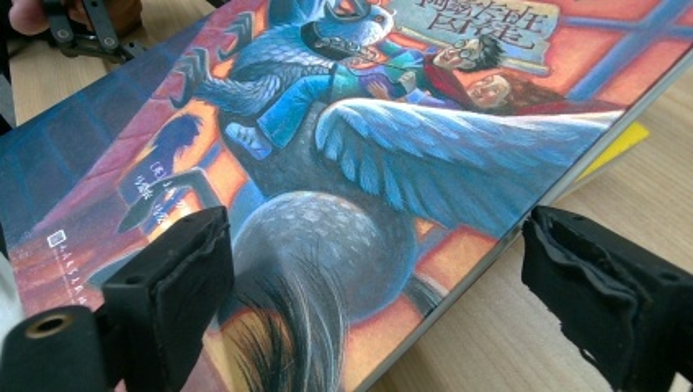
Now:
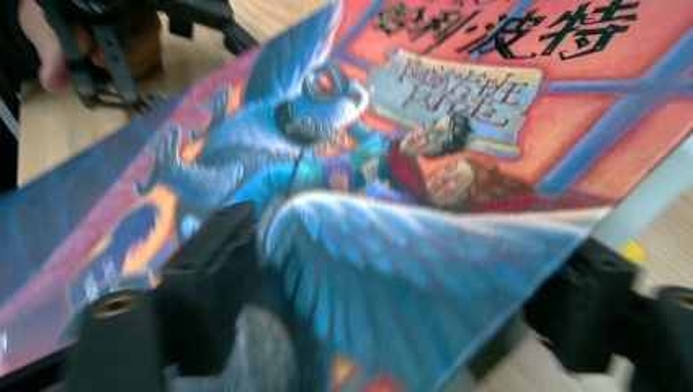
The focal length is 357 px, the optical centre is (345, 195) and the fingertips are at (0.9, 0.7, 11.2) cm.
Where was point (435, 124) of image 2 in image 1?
[465, 44]
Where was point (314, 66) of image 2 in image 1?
out of view
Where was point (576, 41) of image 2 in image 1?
out of view
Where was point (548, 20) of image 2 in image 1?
out of view
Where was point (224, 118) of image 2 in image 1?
[251, 39]
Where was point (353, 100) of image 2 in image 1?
[378, 20]
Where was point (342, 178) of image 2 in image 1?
[381, 87]
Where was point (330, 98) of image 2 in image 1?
[354, 19]
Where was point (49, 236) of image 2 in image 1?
[89, 148]
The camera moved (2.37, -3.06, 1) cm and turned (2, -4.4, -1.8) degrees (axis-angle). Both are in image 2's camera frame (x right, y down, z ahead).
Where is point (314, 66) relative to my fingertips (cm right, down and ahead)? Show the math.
Match in image 1: out of view, so can't triangulate
Estimated depth ≈ 15.7 cm
Right of the camera = (x − centre x) × depth / focal length = (314 − 345) × 15.7 / 357 = -1.4 cm
Down from the camera = (y − centre y) × depth / focal length = (66 − 195) × 15.7 / 357 = -5.7 cm
Offset = (right, down, depth) − fingertips = (-1.4, -5.7, 15.7) − (0.9, 0.7, 11.2) = (-2.3, -6.4, 4.5) cm
Is that point where the fingertips would close? no
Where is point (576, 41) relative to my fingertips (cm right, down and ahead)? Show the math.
Match in image 1: out of view, so can't triangulate
Estimated depth ≈ 10.3 cm
Right of the camera = (x − centre x) × depth / focal length = (576 − 345) × 10.3 / 357 = 6.7 cm
Down from the camera = (y − centre y) × depth / focal length = (41 − 195) × 10.3 / 357 = -4.4 cm
Offset = (right, down, depth) − fingertips = (6.7, -4.4, 10.3) − (0.9, 0.7, 11.2) = (5.8, -5.1, -0.9) cm
Is that point where the fingertips would close? no
